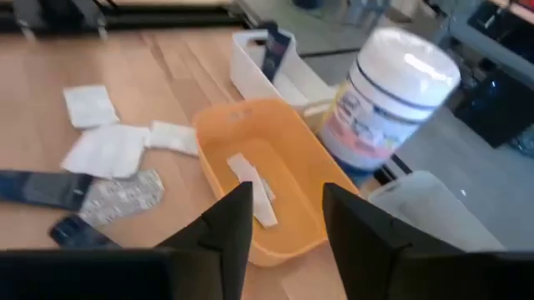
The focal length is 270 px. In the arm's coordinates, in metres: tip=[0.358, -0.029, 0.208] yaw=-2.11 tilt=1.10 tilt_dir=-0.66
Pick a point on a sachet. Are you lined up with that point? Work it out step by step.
Sachet: pixel (264, 208)
Going straight down, the gripper lands: below the picture
Error right in the picture: about 0.036 m
Error up in the picture: about 0.113 m
Picture right, in the arm's axes = (cos(yaw), sin(yaw)) = (cos(-2.11), sin(-2.11)) = (-0.513, -0.858)
Picture up, in the arm's axes = (-sin(yaw), cos(yaw)) = (0.858, -0.513)
Move = error right * picture right + error up * picture up = 0.036 * (-0.513, -0.858) + 0.113 * (0.858, -0.513) = (0.078, -0.089) m
New position = tip + move = (0.358, -0.029) + (0.078, -0.089) = (0.436, -0.118) m
Distance to move = sqrt(0.078^2 + (-0.089)^2) = 0.118 m
Lined up (within 0.02 m)? 0.118 >= 0.02, so no
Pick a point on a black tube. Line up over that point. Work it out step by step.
Black tube: pixel (275, 50)
Going straight down, the gripper lands: below the picture
Error right in the picture: about 0.039 m
Error up in the picture: about 0.391 m
Picture right, in the arm's axes = (cos(yaw), sin(yaw)) = (cos(-2.11), sin(-2.11)) = (-0.513, -0.858)
Picture up, in the arm's axes = (-sin(yaw), cos(yaw)) = (0.858, -0.513)
Move = error right * picture right + error up * picture up = 0.039 * (-0.513, -0.858) + 0.391 * (0.858, -0.513) = (0.315, -0.234) m
New position = tip + move = (0.358, -0.029) + (0.315, -0.234) = (0.673, -0.263) m
Distance to move = sqrt(0.315^2 + (-0.234)^2) = 0.392 m
Already lined up (within 0.02 m)? 0.392 >= 0.02, so no
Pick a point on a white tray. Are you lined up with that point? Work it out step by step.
White tray: pixel (253, 77)
Going straight down, the gripper lands: below the picture
Error right in the picture: about 0.004 m
Error up in the picture: about 0.318 m
Picture right, in the arm's axes = (cos(yaw), sin(yaw)) = (cos(-2.11), sin(-2.11)) = (-0.513, -0.858)
Picture up, in the arm's axes = (-sin(yaw), cos(yaw)) = (0.858, -0.513)
Move = error right * picture right + error up * picture up = 0.004 * (-0.513, -0.858) + 0.318 * (0.858, -0.513) = (0.271, -0.167) m
New position = tip + move = (0.358, -0.029) + (0.271, -0.167) = (0.629, -0.196) m
Distance to move = sqrt(0.271^2 + (-0.167)^2) = 0.318 m
Lined up (within 0.02 m)? 0.318 >= 0.02, so no
